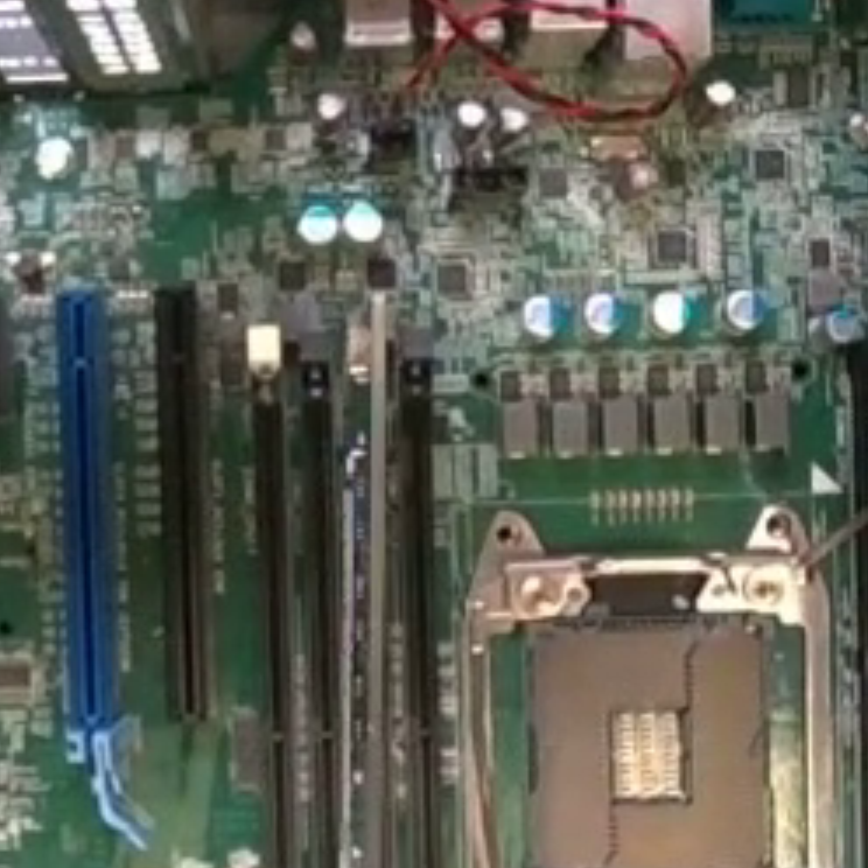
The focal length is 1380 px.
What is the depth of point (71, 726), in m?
0.287
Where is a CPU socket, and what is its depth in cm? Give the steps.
Location: (649, 754)
Edge pixels: (467, 762), (831, 753)
Span in the image = √((831 - 467)² + (762 - 753)²) = 364 px
True span ≈ 7.7 cm
Depth = focal length · true span / span in the image = 1380 · 7.7 / 364 = 29.2 cm
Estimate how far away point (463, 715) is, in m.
0.291
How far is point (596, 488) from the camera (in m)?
0.290
